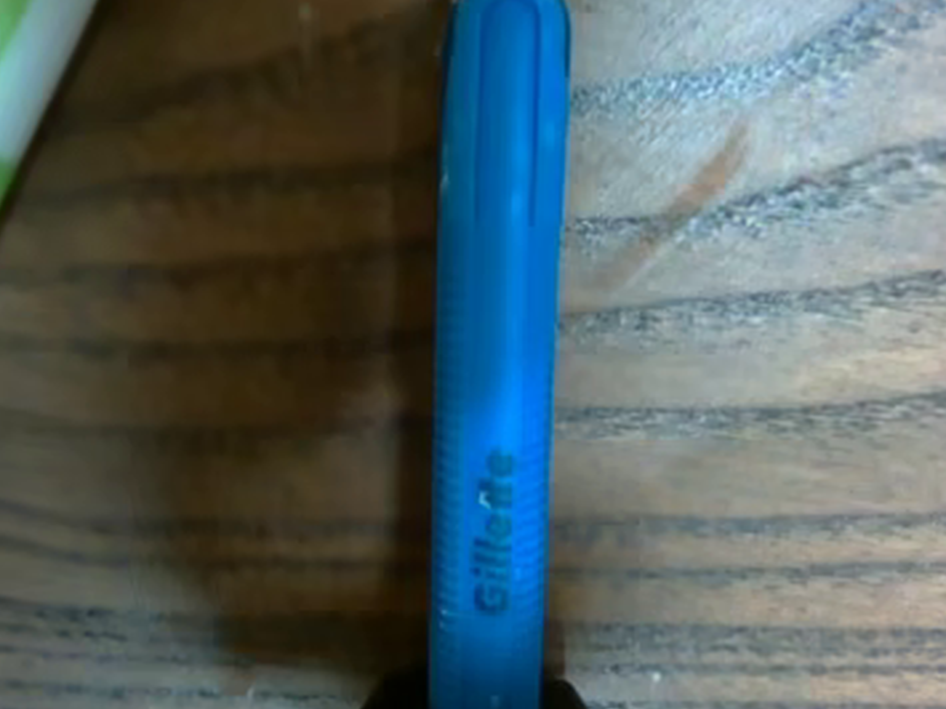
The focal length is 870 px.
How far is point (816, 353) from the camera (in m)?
0.09
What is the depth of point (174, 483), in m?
0.09
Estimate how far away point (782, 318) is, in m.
0.09
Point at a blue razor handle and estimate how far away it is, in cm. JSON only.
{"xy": [507, 65], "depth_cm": 7.1}
